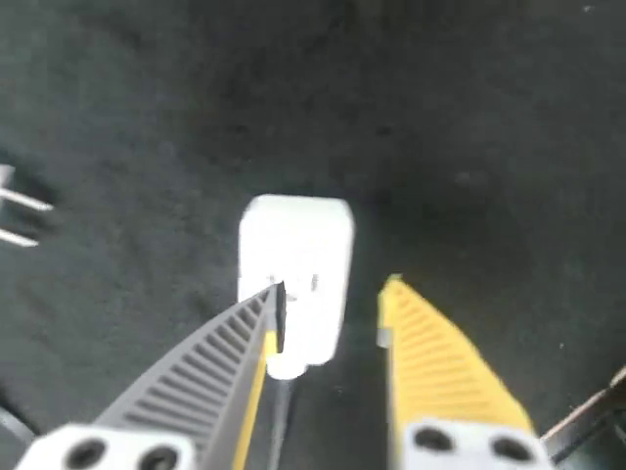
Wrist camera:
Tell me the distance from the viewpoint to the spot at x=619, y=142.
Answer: I'd say 13cm.
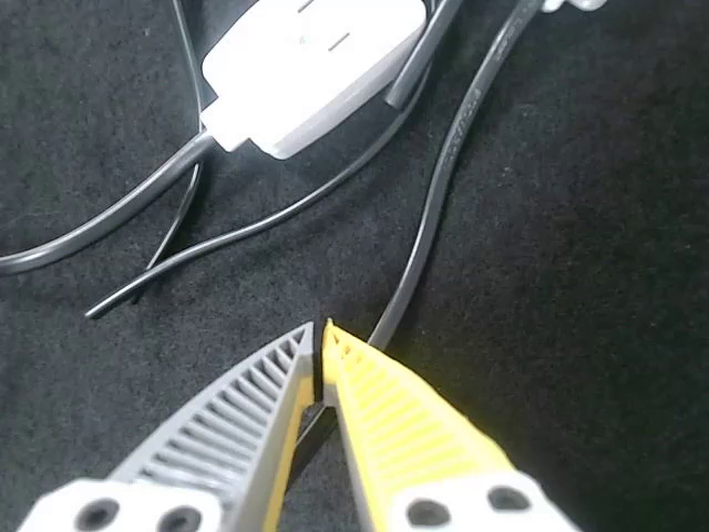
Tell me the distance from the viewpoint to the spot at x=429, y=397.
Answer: I'd say 10cm.
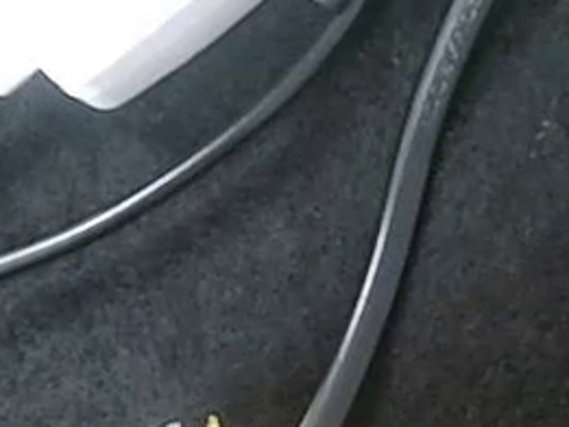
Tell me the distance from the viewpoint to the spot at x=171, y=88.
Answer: I'd say 14cm.
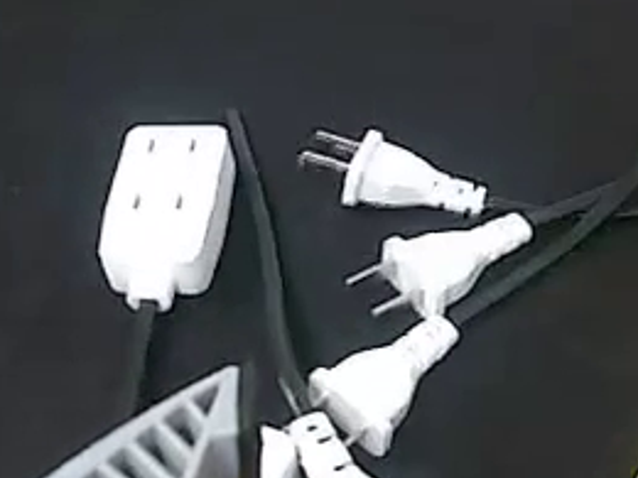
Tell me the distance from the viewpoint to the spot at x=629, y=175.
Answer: I'd say 32cm.
